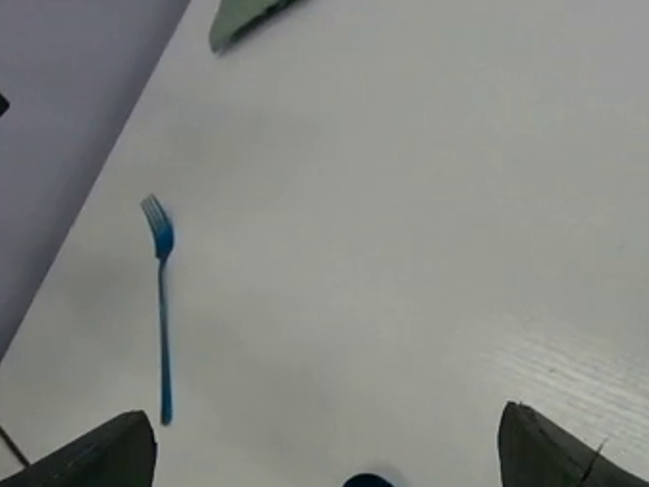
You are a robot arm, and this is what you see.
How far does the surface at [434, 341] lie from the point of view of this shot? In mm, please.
about 440 millimetres

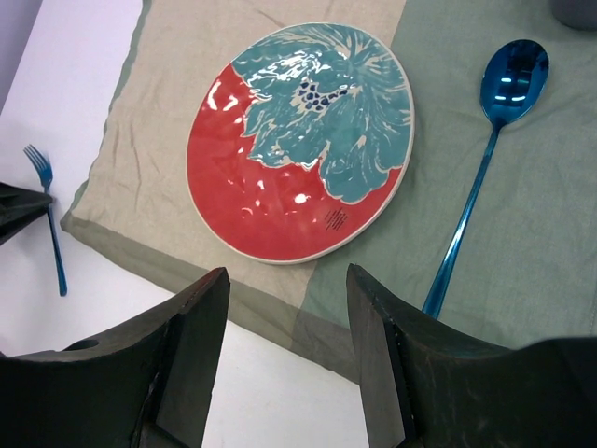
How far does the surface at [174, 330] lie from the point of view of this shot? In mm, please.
about 85 millimetres

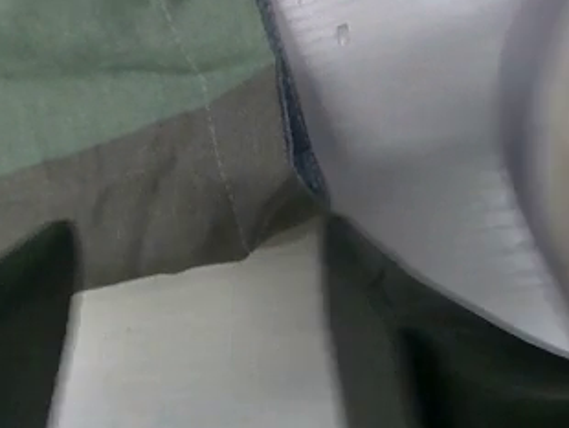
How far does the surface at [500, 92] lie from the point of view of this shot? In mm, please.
about 176 millimetres

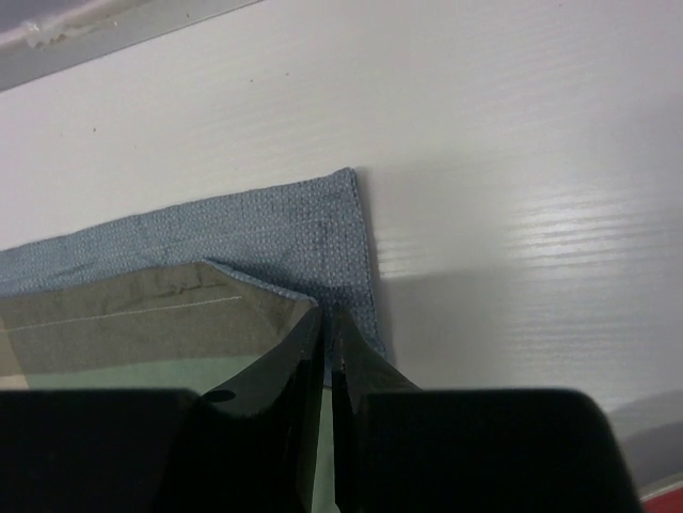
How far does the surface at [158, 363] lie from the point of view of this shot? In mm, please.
about 226 millimetres

